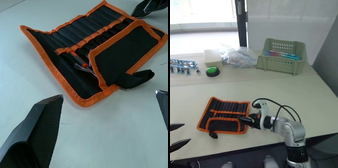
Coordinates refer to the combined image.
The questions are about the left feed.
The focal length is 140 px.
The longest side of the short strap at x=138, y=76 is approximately 5.1cm.
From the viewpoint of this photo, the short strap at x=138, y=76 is 18.3cm away.
